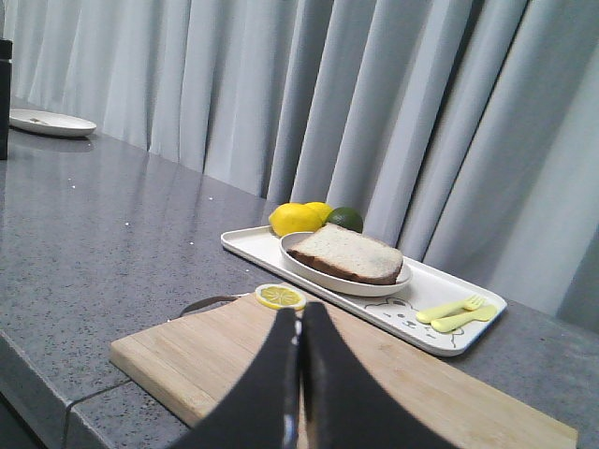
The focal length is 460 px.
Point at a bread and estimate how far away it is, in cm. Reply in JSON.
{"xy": [338, 252], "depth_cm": 62.5}
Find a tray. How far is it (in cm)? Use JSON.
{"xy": [431, 287], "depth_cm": 69.9}
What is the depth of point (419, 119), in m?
0.797
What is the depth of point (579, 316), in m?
0.722
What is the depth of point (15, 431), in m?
0.359
